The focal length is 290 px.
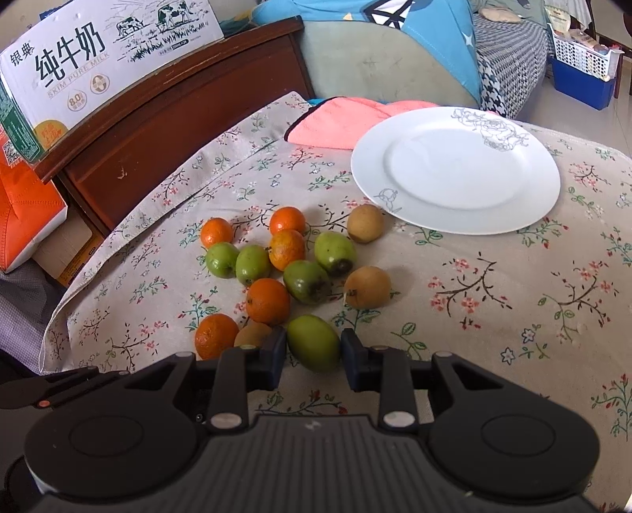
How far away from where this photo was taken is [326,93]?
498 mm

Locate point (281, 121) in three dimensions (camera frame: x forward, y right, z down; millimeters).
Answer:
(431, -50, -231)

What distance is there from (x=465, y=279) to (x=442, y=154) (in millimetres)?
147

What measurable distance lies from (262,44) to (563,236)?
492 millimetres

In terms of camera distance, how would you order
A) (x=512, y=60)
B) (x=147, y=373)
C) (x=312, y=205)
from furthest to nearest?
(x=512, y=60), (x=312, y=205), (x=147, y=373)

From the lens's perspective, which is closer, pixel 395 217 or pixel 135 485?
pixel 135 485

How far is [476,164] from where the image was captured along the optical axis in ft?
0.764

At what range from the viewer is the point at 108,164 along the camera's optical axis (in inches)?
12.06

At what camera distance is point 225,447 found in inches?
1.86

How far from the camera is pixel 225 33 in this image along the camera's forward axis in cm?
51.6

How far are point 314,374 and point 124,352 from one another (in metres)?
0.179

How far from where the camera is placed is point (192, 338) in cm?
20.9

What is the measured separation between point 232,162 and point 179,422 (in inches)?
15.74

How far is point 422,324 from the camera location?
0.536 feet

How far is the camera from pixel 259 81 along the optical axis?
1.360 feet

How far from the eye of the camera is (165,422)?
0.169 ft

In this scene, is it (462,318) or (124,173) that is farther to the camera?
(124,173)

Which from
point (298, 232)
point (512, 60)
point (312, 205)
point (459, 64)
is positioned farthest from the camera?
point (512, 60)

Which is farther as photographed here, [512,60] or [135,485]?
[512,60]

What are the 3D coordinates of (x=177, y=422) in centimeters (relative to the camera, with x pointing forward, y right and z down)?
(5.2, -2.9, 3.4)

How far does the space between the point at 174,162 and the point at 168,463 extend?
16.50 inches

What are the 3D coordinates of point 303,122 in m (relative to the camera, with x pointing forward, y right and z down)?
(0.346, -0.011, -0.183)

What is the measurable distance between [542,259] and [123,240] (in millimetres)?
433
